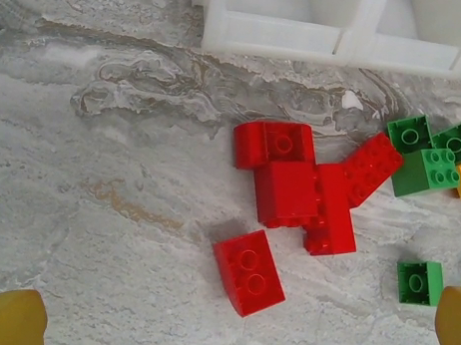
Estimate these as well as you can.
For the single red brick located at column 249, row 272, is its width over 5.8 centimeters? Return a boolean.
false
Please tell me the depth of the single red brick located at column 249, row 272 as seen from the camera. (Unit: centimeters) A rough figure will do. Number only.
25
